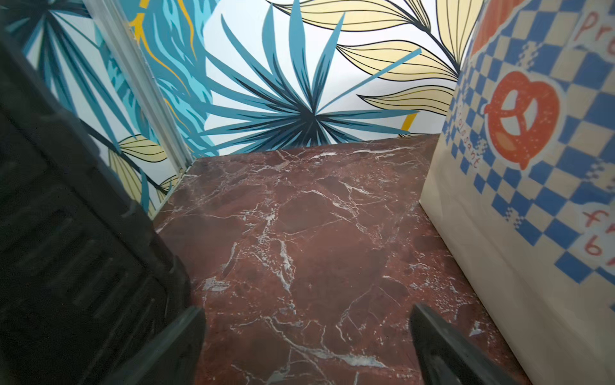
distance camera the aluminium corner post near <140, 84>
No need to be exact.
39 centimetres
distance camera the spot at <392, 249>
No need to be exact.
26 centimetres
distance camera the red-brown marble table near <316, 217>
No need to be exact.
31 centimetres
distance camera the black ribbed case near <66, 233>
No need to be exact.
12 centimetres
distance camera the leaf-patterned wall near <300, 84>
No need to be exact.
42 centimetres
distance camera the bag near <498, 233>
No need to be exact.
16 centimetres
